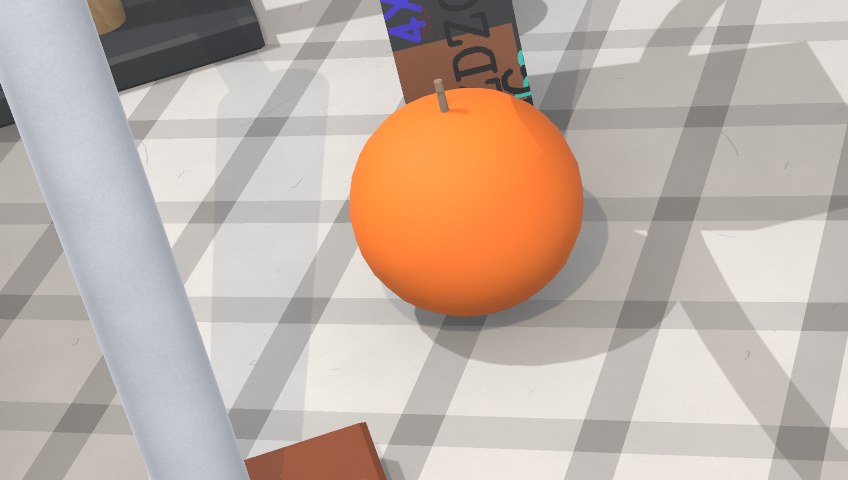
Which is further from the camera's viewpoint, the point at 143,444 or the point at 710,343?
the point at 710,343

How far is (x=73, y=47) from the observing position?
418 mm

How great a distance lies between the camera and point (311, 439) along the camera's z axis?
21.58 inches

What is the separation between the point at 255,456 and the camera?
54.7 centimetres

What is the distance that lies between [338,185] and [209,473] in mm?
218

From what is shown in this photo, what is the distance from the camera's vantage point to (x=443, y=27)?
1.997 ft

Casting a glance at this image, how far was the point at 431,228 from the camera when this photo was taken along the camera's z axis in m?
0.566

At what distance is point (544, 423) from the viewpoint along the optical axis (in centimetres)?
55.6

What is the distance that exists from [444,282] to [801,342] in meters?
0.103

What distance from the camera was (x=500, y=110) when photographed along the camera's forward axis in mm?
579

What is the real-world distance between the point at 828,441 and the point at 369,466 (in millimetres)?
123

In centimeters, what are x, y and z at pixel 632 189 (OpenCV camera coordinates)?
(6.8, -1.6, 64.5)

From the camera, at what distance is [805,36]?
70.2 centimetres

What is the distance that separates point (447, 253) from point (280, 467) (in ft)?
0.259

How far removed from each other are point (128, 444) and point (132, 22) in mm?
253

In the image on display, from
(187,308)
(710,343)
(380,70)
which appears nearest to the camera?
(187,308)

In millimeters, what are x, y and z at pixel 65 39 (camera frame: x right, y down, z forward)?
(-75, -42, 416)

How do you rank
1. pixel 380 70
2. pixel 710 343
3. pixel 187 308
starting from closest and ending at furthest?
pixel 187 308, pixel 710 343, pixel 380 70

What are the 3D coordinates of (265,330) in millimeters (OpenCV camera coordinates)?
(-50, 28, 622)

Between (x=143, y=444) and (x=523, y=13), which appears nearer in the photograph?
(x=143, y=444)

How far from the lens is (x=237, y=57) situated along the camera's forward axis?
0.780 m

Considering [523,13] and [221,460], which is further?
[523,13]
